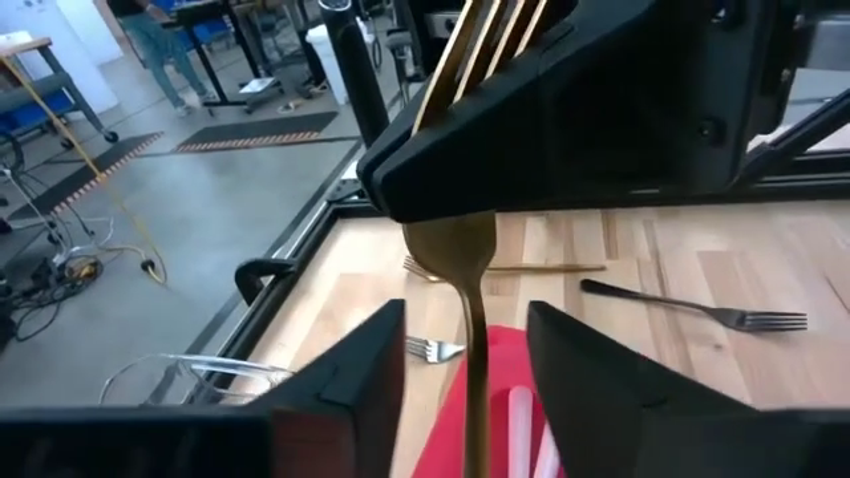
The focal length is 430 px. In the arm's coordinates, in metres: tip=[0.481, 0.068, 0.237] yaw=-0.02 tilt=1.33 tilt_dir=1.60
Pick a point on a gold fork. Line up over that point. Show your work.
Gold fork: at (468, 252)
Spot straight below the gripper: (468, 317)
Gap right in the image: about 0.002 m
Gap up in the image: about 0.006 m
Image right, in the arm's axes = (cos(yaw), sin(yaw)) = (cos(-0.02), sin(-0.02)) = (1.000, -0.020)
Image up, in the arm's axes = (-sin(yaw), cos(yaw)) = (0.020, 1.000)
Move = gap right * image right + gap up * image up = 0.002 * (1.000, -0.020) + 0.006 * (0.020, 1.000) = (0.002, 0.006) m
New position = tip + move = (0.481, 0.068) + (0.002, 0.006) = (0.483, 0.074) m
Length of the move = sqrt(0.002^2 + 0.006^2) = 0.006 m
Lined up before moving (within 0.02 m)? 0.006 < 0.02, so yes
